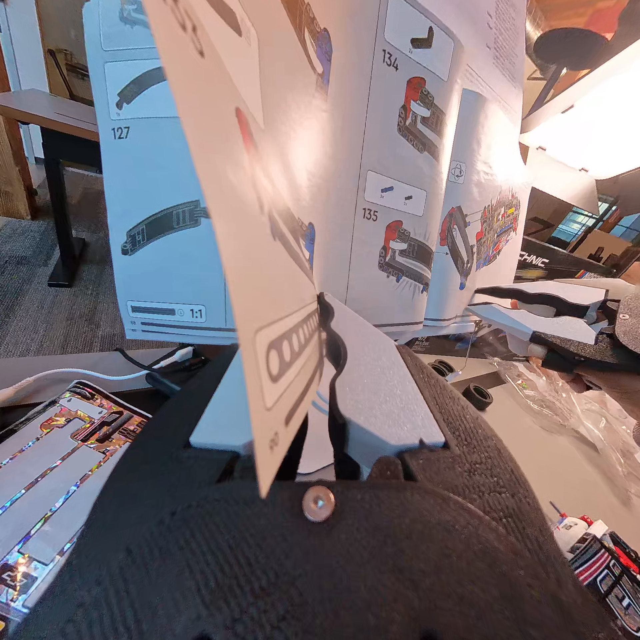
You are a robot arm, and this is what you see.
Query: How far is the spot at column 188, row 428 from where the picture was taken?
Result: Around 6.7 centimeters
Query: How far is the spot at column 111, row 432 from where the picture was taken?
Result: Around 24.4 centimeters
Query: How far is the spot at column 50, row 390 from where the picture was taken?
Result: Around 25.7 centimeters
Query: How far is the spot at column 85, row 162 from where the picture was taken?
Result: Around 107.4 centimeters
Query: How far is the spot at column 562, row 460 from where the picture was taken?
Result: Around 42.2 centimeters
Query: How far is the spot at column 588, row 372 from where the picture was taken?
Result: Around 23.7 centimeters
